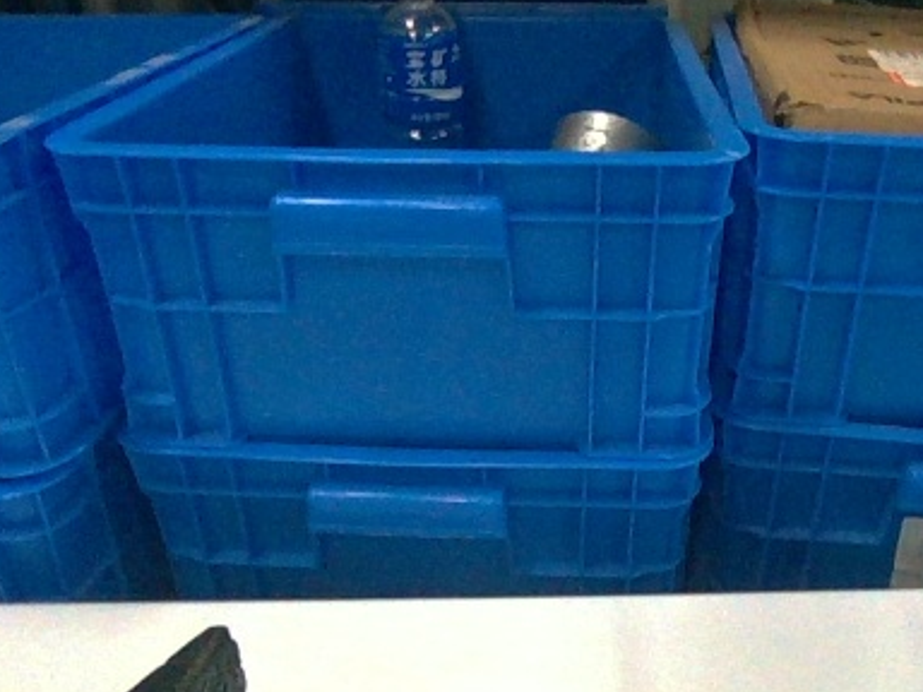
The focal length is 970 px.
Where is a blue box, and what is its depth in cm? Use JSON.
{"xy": [318, 282], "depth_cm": 45.7}
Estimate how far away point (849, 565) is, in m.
0.584
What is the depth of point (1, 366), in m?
0.452
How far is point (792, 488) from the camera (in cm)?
55.6
